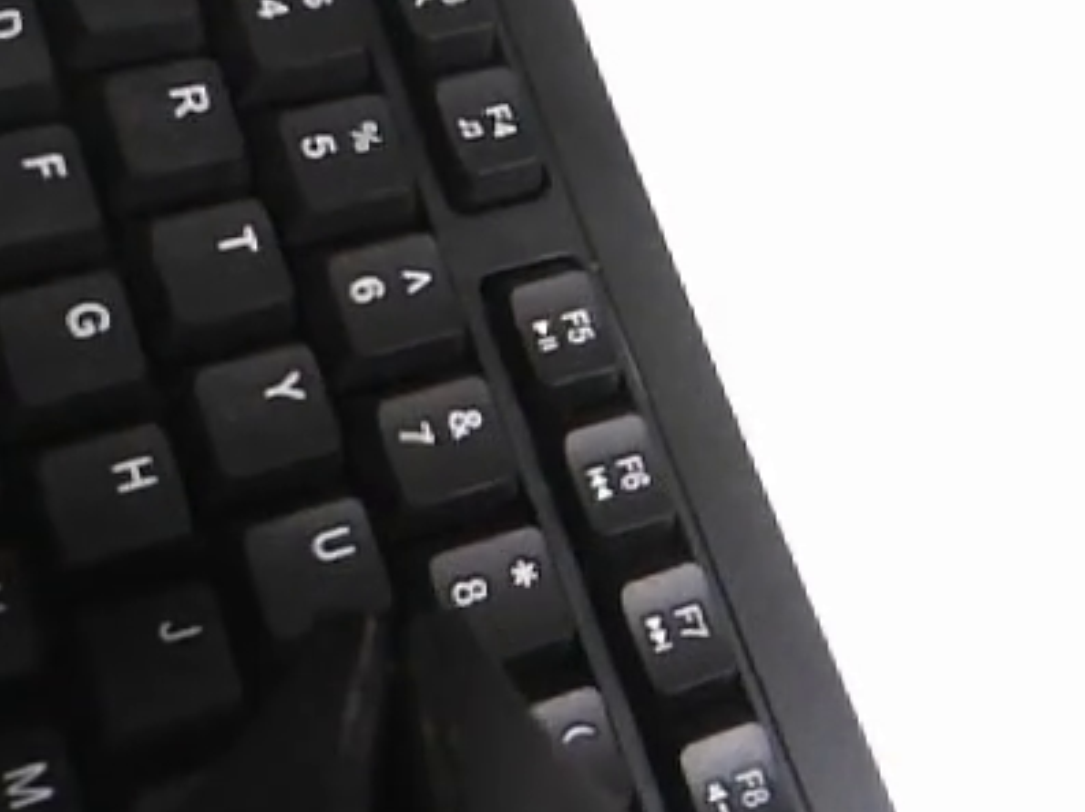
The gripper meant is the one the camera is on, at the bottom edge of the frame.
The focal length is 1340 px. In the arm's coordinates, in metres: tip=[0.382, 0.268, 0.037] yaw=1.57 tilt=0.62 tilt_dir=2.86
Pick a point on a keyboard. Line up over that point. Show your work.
Keyboard: at (107, 263)
Where the gripper would land: (336, 766)
Gap right in the picture ~ -0.028 m
Gap up in the picture ~ 0.057 m
Picture right, in the arm's axes = (cos(yaw), sin(yaw)) = (cos(1.57), sin(1.57)) = (0.001, 1.000)
Picture up, in the arm's axes = (-sin(yaw), cos(yaw)) = (-1.000, 0.001)
Move = gap right * picture right + gap up * picture up = -0.028 * (0.001, 1.000) + 0.057 * (-1.000, 0.001) = (-0.057, -0.028) m
New position = tip + move = (0.382, 0.268) + (-0.057, -0.028) = (0.325, 0.240) m
Length of the move = sqrt((-0.057)**2 + (-0.028)**2) = 0.064 m
Lined up already (within 0.02 m)? 0.064 >= 0.02, so no
